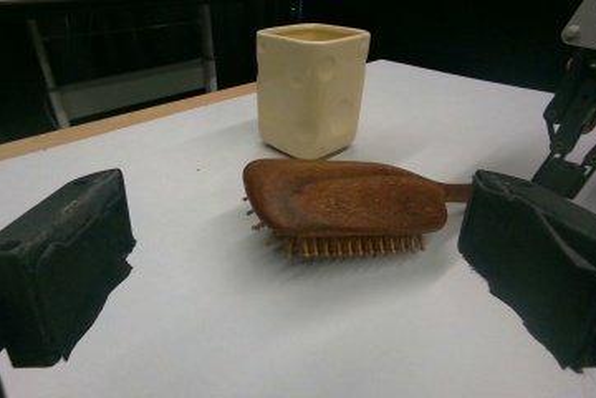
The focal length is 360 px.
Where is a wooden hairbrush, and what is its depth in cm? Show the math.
Location: (338, 208)
Edges: (252, 208), (444, 208)
Apparent size = 444 - 252 = 192 px
Real size ≈ 12.2 cm
Distance from the camera = focal length * real size / apparent size = 360 * 12.2 / 192 = 22.9 cm
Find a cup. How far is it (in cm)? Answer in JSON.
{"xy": [312, 53], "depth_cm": 28.6}
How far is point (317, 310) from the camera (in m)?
0.204
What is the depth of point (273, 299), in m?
0.211
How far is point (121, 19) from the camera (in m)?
1.614
